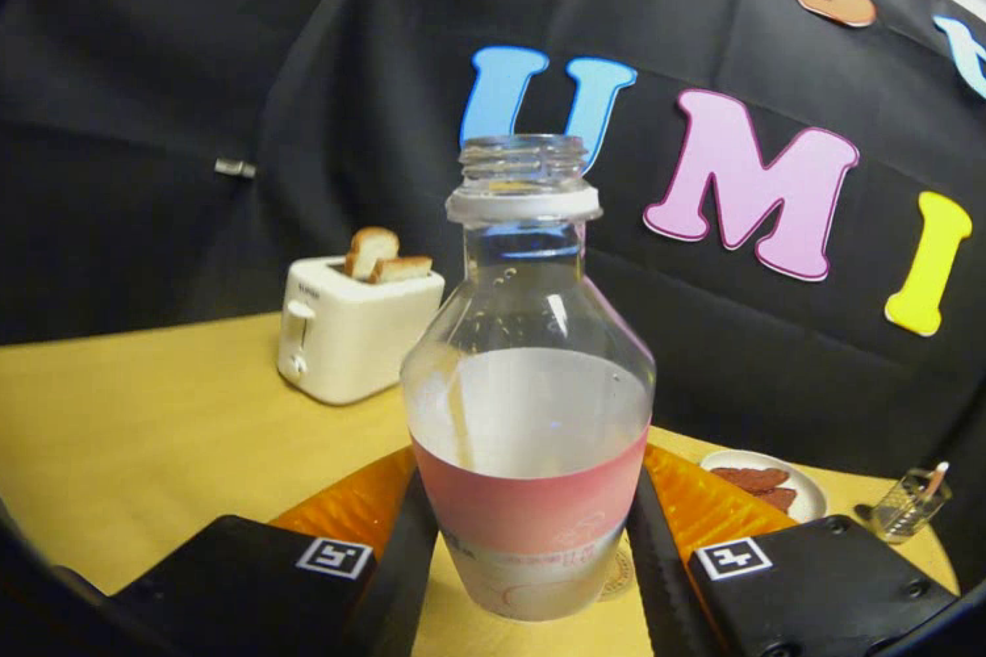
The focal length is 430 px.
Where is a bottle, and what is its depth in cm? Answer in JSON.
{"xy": [527, 365], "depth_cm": 8.5}
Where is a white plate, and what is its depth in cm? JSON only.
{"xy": [809, 507], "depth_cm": 39.4}
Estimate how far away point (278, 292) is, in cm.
98.9
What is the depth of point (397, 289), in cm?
50.5
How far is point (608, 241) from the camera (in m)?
0.754
